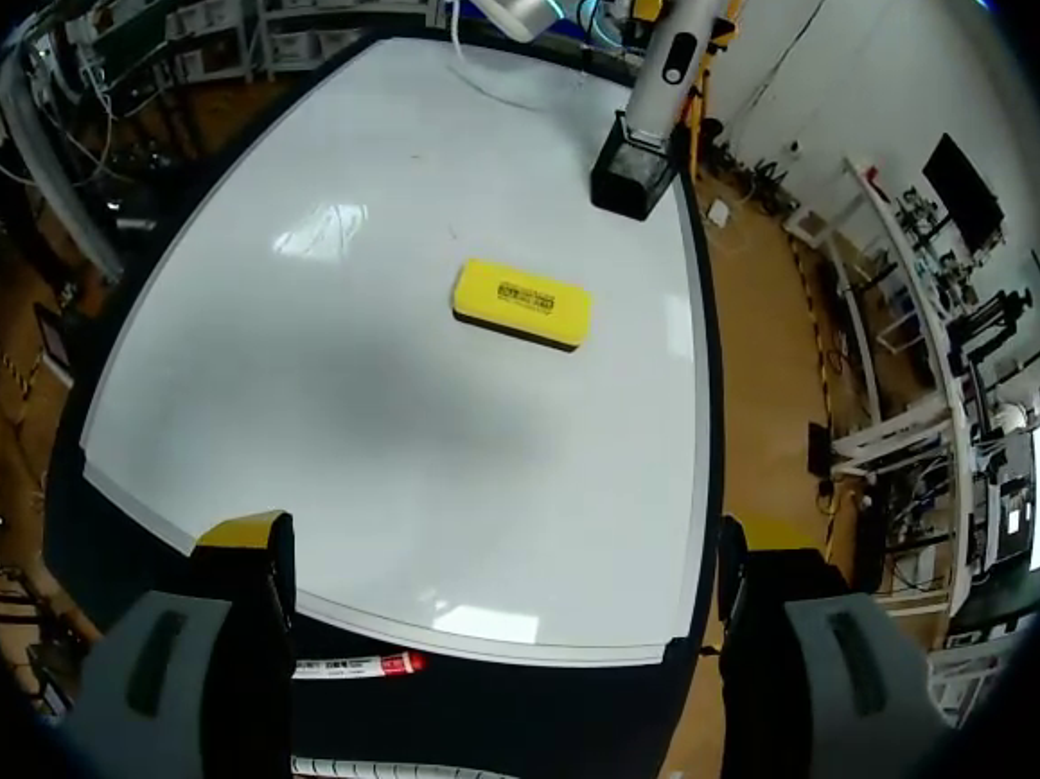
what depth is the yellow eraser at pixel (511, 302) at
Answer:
295 mm
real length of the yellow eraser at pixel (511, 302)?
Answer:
109 mm
